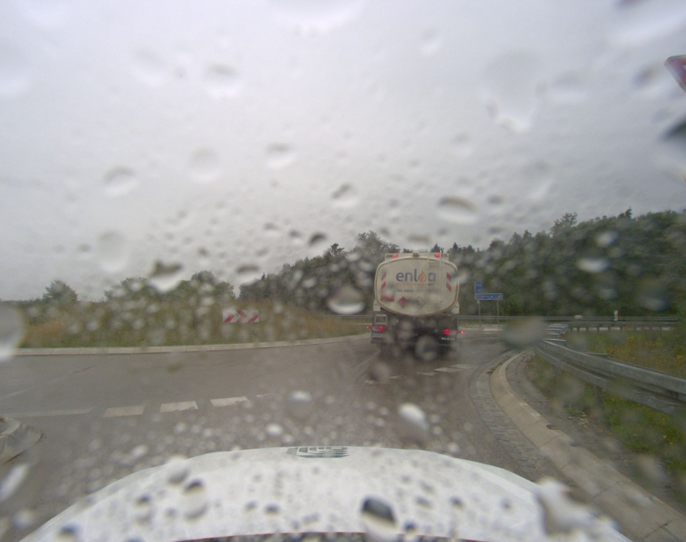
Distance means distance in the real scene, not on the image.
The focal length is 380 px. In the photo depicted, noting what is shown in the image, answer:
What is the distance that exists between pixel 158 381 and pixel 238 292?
4620mm

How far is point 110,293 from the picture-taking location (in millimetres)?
21460

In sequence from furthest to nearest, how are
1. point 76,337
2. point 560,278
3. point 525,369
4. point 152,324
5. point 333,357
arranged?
point 560,278
point 152,324
point 76,337
point 333,357
point 525,369

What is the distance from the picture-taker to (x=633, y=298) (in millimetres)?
42987

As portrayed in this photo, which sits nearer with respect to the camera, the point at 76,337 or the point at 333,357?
the point at 333,357

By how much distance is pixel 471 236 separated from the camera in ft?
35.4

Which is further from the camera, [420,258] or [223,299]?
[223,299]

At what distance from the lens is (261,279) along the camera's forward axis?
15439 mm

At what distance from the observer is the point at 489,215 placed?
1061 centimetres

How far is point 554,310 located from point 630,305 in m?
6.71

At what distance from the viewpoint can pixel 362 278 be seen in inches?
450

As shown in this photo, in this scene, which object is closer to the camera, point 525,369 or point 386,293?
point 525,369

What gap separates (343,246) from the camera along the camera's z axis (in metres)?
11.3

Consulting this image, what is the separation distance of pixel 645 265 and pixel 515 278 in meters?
12.6

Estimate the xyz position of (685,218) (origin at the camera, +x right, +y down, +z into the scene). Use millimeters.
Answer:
(12974, -1901, 15756)

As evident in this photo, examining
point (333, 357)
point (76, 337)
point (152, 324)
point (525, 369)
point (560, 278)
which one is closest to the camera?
point (525, 369)

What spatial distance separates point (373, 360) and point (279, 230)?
723 cm

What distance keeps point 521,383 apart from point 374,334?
495cm

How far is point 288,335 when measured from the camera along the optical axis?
50.9ft

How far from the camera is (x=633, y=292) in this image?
44.1 m

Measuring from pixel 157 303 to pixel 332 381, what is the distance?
13402 mm

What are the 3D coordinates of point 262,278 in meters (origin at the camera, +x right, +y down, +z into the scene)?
(-3.43, 0.30, 15.50)

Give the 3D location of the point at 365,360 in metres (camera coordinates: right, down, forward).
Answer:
(0.62, 2.56, 10.83)
